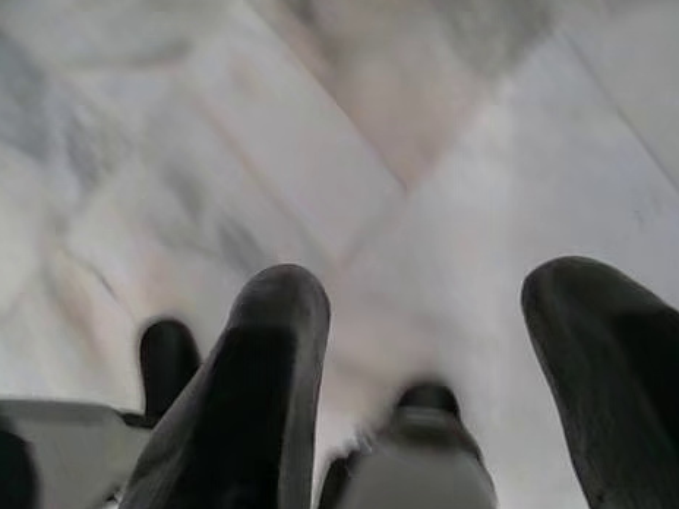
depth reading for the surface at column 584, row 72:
61 cm
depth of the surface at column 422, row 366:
60 cm
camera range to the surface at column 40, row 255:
69 cm
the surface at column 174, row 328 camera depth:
65 cm
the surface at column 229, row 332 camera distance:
8 cm
